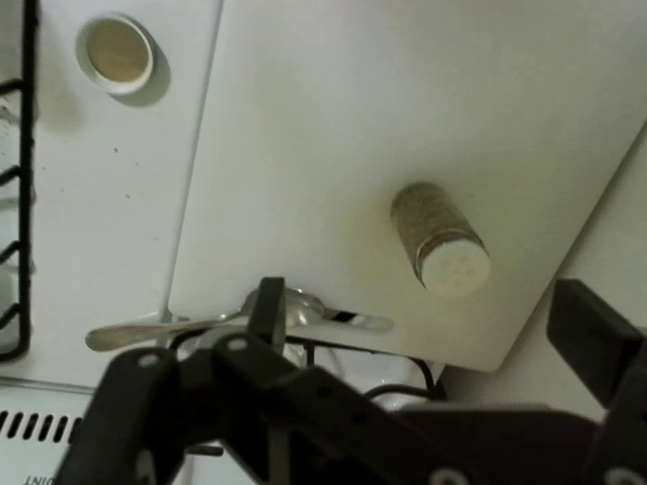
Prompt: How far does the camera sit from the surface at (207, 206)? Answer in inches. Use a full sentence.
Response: Seen from the camera, the surface at (207, 206) lies at a depth of 13.8in.

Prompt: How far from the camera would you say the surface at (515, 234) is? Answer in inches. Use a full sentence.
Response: The z-distance from the camera to the surface at (515, 234) is 14.6in.

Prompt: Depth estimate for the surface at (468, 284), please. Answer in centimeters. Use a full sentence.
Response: From the viewpoint of this photo, the surface at (468, 284) is 29.1cm away.

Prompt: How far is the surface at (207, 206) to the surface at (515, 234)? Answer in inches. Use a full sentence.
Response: The distance from the surface at (207, 206) to the surface at (515, 234) is 9.0in.

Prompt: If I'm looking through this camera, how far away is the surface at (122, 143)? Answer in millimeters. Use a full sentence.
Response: Relative to the camera, the surface at (122, 143) sits at a depth of 328mm.

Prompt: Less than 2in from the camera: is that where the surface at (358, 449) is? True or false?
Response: False

